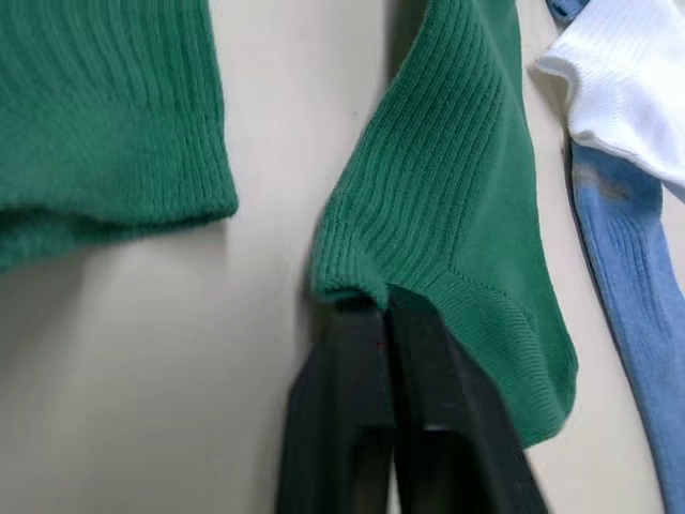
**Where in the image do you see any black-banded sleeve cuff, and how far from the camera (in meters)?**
I don't see the black-banded sleeve cuff anywhere in the frame.

**What distance is there between the point at (x=592, y=347) and the point at (x=128, y=448)? Round it. Use a full sentence.**
Measured in 3D, the distance from the point at (x=592, y=347) to the point at (x=128, y=448) is 0.16 m.

**Where in the image can you see a ribbed cuff?**
(x=428, y=245)

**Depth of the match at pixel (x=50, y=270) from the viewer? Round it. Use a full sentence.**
I can't spot any match.

